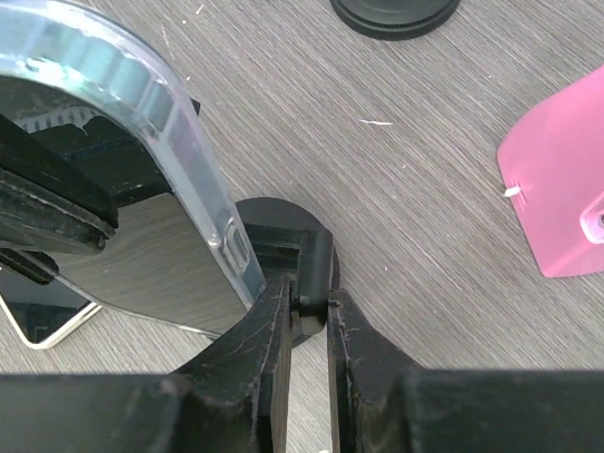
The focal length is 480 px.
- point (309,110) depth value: 38 centimetres
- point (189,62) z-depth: 41 centimetres
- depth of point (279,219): 35 centimetres
